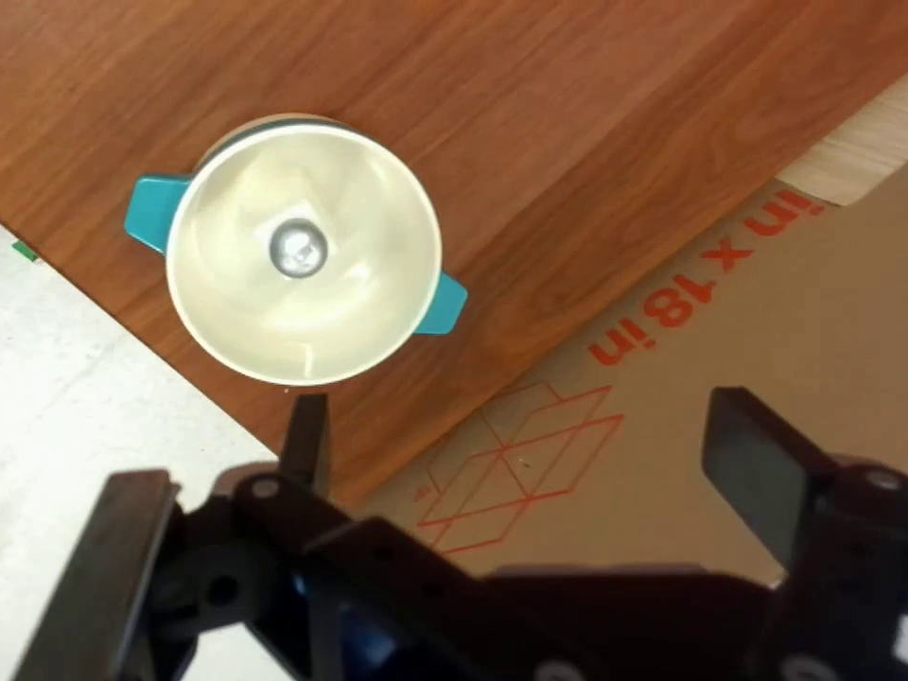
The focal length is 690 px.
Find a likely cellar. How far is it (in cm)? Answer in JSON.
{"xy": [300, 247], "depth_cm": 28.8}
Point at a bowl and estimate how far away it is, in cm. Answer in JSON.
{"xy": [235, 323], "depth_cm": 36.2}
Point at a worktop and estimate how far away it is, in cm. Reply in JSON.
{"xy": [642, 95], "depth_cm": 38.2}
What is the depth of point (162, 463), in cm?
125.4
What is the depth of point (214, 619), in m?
0.115
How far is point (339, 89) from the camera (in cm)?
34.7
